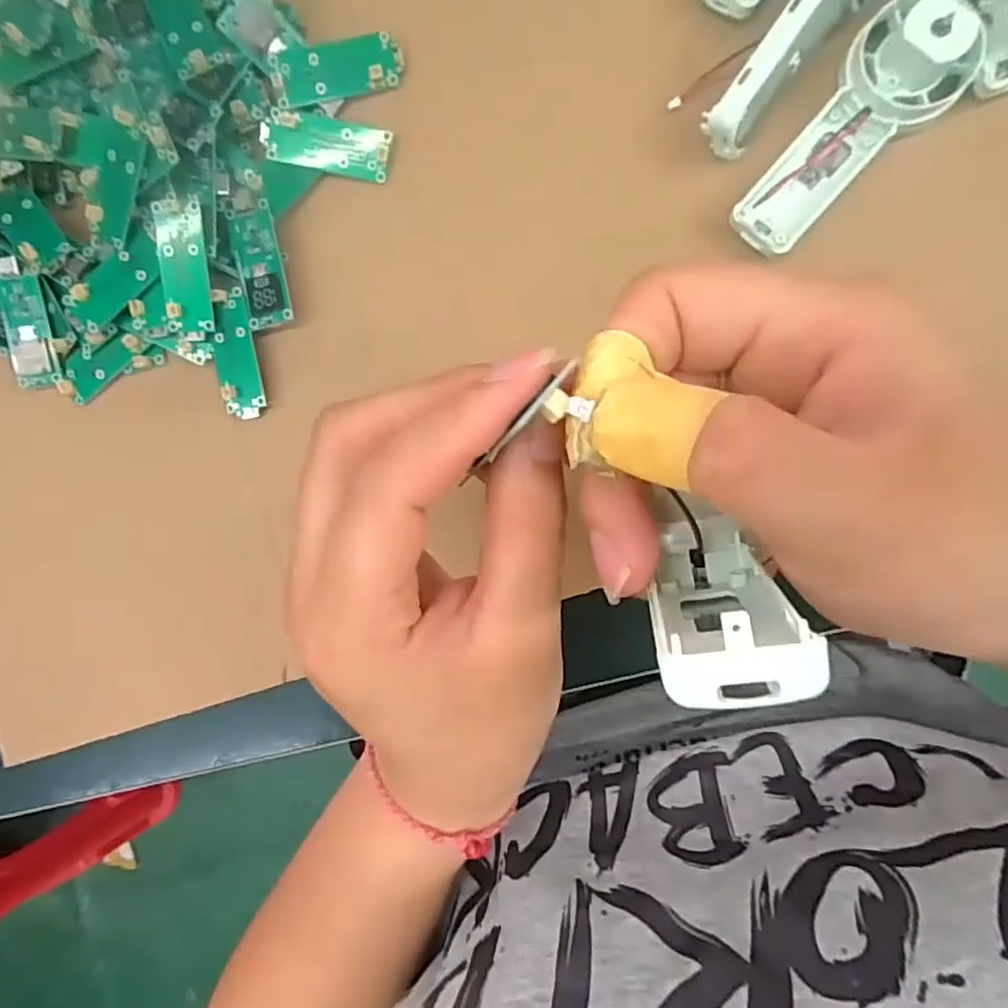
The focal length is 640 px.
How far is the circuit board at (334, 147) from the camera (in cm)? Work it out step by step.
Opposite edges: (259, 130), (389, 160)
Actual size: about 5.2 cm
Apparent size = sqrt((389 - 259)^2 + (160 - 130)^2) = 133 px
Distance from the camera = focal length * actual size / apparent size = 640 * 5.2 / 133 = 25.0 cm
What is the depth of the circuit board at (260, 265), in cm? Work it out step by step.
Opposite edges: (246, 209), (276, 328)
Actual size: about 4.8 cm
Apparent size = sqrt((276 - 246)^2 + (328 - 209)^2) = 123 px
Distance from the camera = focal length * actual size / apparent size = 640 * 4.8 / 123 = 25.0 cm
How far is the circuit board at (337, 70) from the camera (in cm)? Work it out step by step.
Opposite edges: (274, 82), (402, 56)
Actual size: about 5.0 cm
Apparent size = sqrt((402 - 274)^2 + (82 - 56)^2) = 131 px
Distance from the camera = focal length * actual size / apparent size = 640 * 5.0 / 131 = 24.4 cm
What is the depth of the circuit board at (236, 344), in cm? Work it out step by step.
Opposite edges: (228, 287), (254, 419)
Actual size: about 5.4 cm
Apparent size = sqrt((254 - 228)^2 + (419 - 287)^2) = 135 px
Distance from the camera = focal length * actual size / apparent size = 640 * 5.4 / 135 = 25.6 cm
